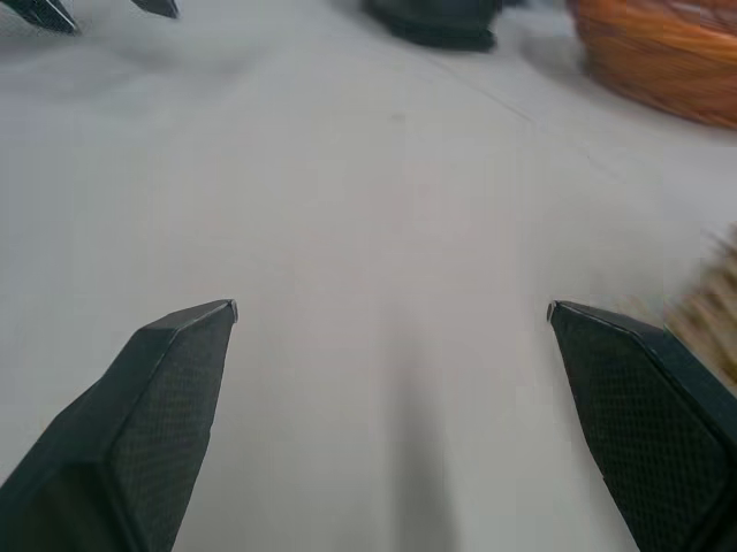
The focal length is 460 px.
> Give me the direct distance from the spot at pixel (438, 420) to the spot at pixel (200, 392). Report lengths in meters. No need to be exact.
Somewhere around 0.10 m.
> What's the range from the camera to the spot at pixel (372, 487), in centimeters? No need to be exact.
Roughly 14 cm.
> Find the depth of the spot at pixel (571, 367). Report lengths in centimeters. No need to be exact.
Approximately 9 cm.
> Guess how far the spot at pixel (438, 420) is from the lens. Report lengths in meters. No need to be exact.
The depth is 0.16 m.
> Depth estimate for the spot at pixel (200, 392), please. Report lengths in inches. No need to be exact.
That's 3 in.
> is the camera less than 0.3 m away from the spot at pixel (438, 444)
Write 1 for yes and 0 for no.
1
